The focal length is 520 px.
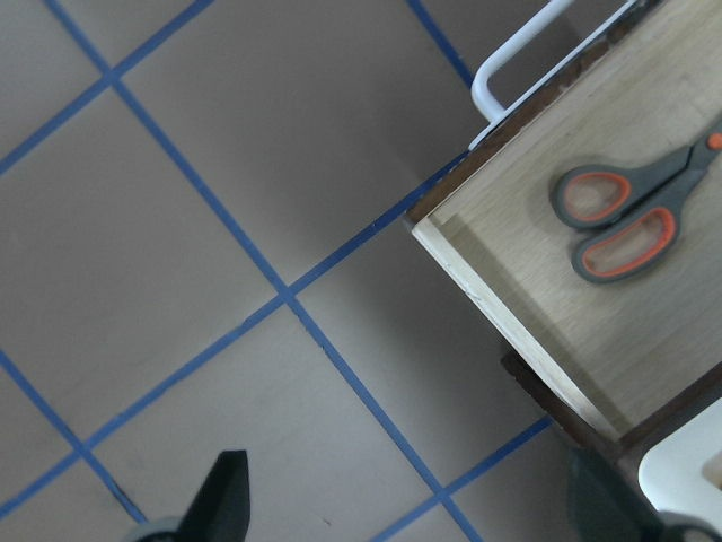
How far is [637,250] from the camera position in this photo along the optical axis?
33.9 cm

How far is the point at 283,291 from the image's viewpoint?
1.528 ft

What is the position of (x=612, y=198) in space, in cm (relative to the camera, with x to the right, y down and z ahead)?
(15.7, -4.6, 33.3)

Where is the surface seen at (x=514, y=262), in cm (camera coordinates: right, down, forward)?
(9.8, -0.5, 34.4)

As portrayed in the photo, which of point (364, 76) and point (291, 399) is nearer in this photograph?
point (364, 76)

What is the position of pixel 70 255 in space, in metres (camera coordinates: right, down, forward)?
(-0.262, -0.013, 0.461)

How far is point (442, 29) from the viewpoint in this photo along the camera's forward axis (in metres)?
0.44

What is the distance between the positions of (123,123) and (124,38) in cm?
7.0

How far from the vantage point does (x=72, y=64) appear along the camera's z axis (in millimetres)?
443

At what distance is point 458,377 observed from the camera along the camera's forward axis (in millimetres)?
476

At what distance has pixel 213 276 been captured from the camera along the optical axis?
46.4 cm

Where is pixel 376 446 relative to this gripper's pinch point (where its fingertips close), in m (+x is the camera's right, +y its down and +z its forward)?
(-0.002, 0.105, 0.322)

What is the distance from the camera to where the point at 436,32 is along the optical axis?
44.3cm

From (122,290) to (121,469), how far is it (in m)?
0.17

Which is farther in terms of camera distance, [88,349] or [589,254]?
[88,349]

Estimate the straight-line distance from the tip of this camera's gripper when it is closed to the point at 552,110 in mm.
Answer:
223

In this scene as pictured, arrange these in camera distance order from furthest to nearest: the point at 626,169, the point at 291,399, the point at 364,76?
the point at 291,399, the point at 364,76, the point at 626,169

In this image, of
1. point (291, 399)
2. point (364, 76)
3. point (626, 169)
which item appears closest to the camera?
point (626, 169)

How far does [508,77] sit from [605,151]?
0.14 m

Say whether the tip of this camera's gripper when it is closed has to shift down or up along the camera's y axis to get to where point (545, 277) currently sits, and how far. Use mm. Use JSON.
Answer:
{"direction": "up", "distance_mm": 54}

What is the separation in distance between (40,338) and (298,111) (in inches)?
12.15

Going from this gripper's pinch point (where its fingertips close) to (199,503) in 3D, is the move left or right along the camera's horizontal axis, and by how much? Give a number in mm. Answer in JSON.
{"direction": "left", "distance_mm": 49}

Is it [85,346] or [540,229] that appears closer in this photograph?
[540,229]

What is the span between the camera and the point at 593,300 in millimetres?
343

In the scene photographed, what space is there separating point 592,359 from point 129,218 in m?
0.39

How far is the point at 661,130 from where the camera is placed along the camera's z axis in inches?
13.35

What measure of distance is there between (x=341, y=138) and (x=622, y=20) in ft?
0.76
